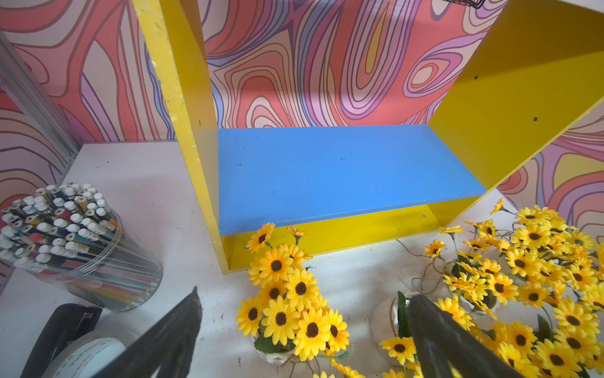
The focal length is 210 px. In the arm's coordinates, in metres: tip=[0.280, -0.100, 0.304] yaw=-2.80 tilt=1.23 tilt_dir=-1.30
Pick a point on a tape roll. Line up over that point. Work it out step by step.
Tape roll: pixel (91, 357)
Spot straight below the gripper: (268, 362)
Offset right in the image ≈ -0.229 m
Offset up in the image ≈ 0.008 m
Image right, in the arm's axes = (cos(yaw), sin(yaw)) = (cos(-2.80), sin(-2.80)) = (-0.942, -0.335)
Image up, in the arm's axes = (-sin(yaw), cos(yaw)) = (0.335, -0.942)
Move = offset right * image right + offset up * image up = -0.229 * (-0.942, -0.335) + 0.008 * (0.335, -0.942) = (0.218, 0.069) m
New position = tip + move = (0.280, -0.100) + (0.218, 0.069) = (0.498, -0.031) m
Length of the move = sqrt(0.218^2 + 0.069^2) = 0.229 m
Lined up already (within 0.02 m)? 0.229 >= 0.02, so no
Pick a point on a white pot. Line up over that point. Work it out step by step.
White pot: pixel (381, 323)
Spot straight below the gripper: (268, 362)
Offset right in the image ≈ 0.173 m
Offset up in the image ≈ 0.051 m
Image right, in the arm's axes = (cos(yaw), sin(yaw)) = (cos(-2.80), sin(-2.80)) = (-0.942, -0.335)
Image up, in the arm's axes = (-sin(yaw), cos(yaw)) = (0.335, -0.942)
Move = offset right * image right + offset up * image up = 0.173 * (-0.942, -0.335) + 0.051 * (0.335, -0.942) = (-0.146, -0.106) m
New position = tip + move = (0.280, -0.100) + (-0.146, -0.106) = (0.134, -0.206) m
Length of the move = sqrt((-0.146)^2 + (-0.106)^2) = 0.180 m
Lined up already (within 0.02 m)? 0.180 >= 0.02, so no
